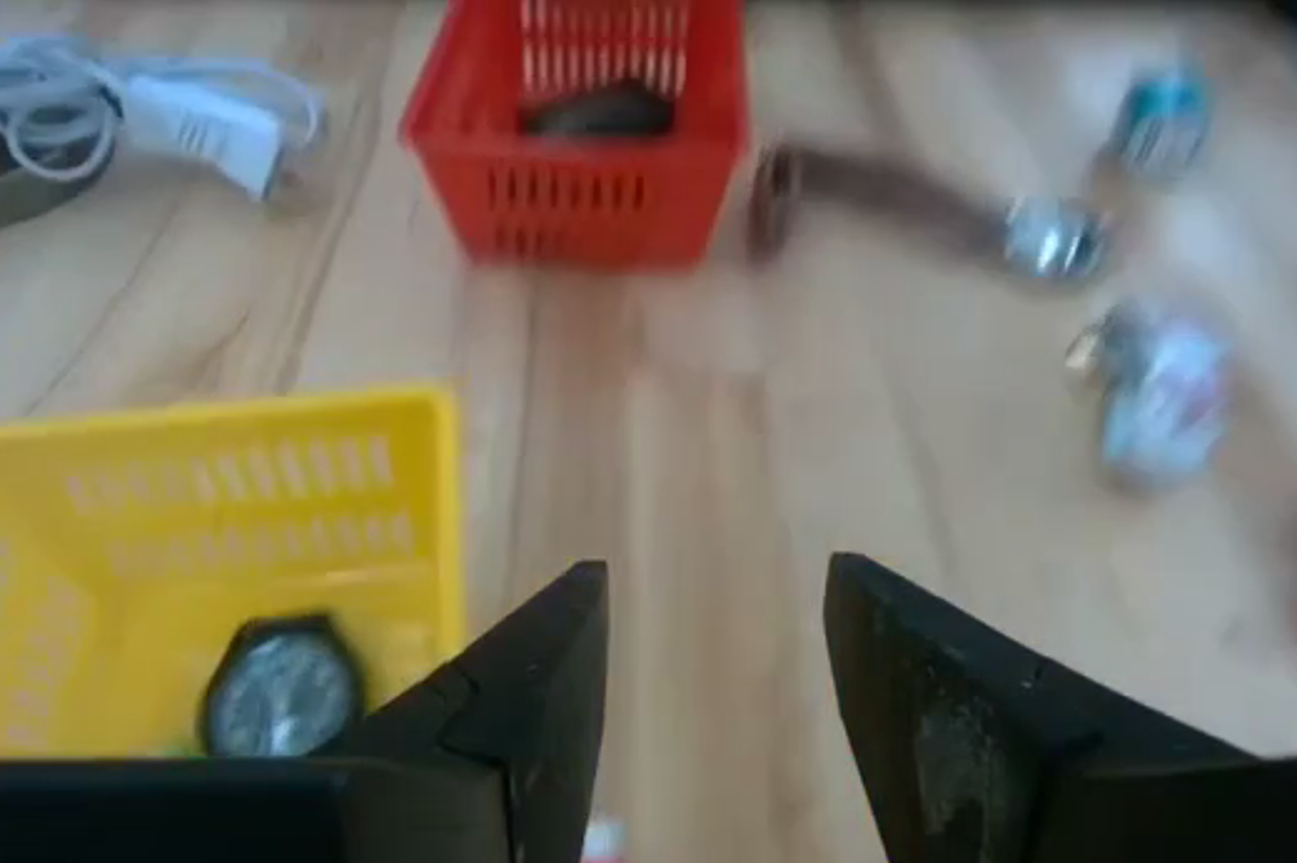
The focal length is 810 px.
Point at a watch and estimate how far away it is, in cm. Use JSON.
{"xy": [280, 684], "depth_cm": 18.1}
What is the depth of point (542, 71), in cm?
37.3
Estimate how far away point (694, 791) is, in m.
0.190
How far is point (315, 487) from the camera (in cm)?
20.0
